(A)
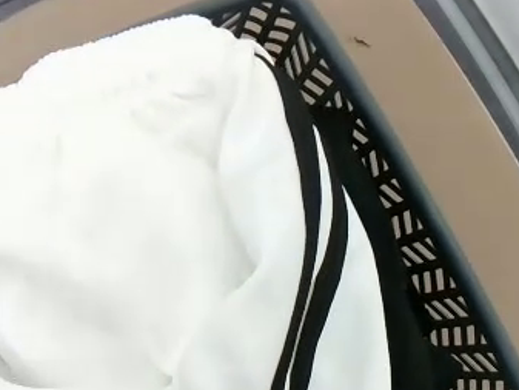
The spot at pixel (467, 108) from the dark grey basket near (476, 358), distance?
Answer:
0.235 meters.
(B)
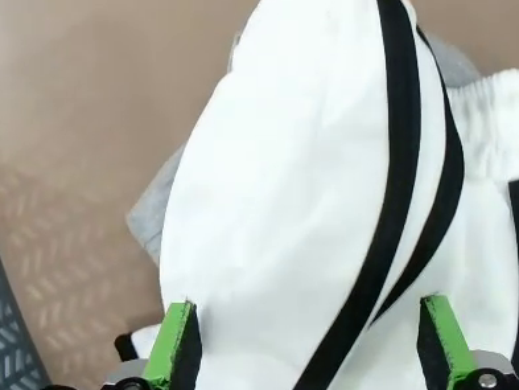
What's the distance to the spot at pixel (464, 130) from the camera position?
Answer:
0.162 meters.
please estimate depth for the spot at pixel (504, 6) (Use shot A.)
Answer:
1.476 meters.
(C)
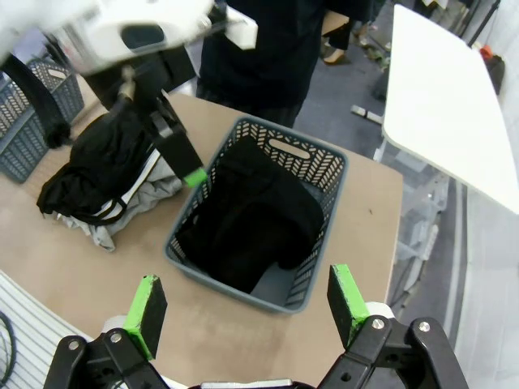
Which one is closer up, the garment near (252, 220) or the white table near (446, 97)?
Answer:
The garment.
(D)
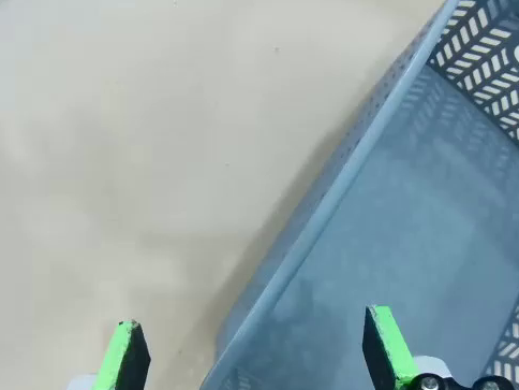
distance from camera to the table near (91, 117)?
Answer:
0.250 meters.
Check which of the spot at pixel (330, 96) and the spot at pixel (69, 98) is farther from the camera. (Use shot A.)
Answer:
The spot at pixel (330, 96).
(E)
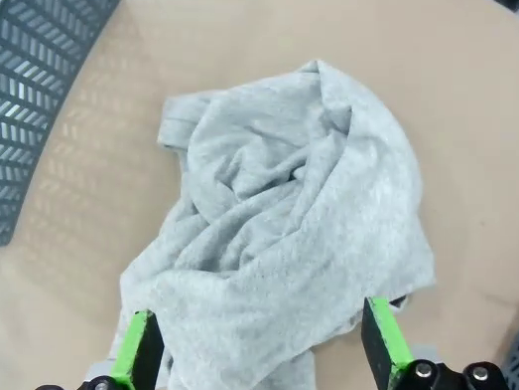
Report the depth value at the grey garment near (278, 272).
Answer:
0.172 meters.
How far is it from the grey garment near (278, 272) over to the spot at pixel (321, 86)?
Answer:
0.125 meters.
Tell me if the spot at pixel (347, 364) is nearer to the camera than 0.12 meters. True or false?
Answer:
False.
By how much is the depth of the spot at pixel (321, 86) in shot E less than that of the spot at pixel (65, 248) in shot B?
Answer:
0.054 meters.
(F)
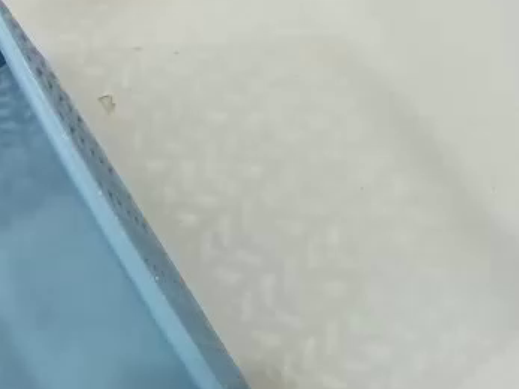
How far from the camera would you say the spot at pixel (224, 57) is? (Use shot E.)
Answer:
0.277 meters.
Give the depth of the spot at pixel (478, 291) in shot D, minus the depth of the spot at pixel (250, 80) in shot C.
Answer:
-0.493 meters.
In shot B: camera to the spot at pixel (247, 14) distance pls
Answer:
0.249 meters.
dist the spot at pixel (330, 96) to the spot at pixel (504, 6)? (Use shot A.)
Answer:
1.466 meters.
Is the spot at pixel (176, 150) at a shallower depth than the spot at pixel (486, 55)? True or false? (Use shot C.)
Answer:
True.
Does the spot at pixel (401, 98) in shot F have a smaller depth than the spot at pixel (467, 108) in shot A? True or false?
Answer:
True.
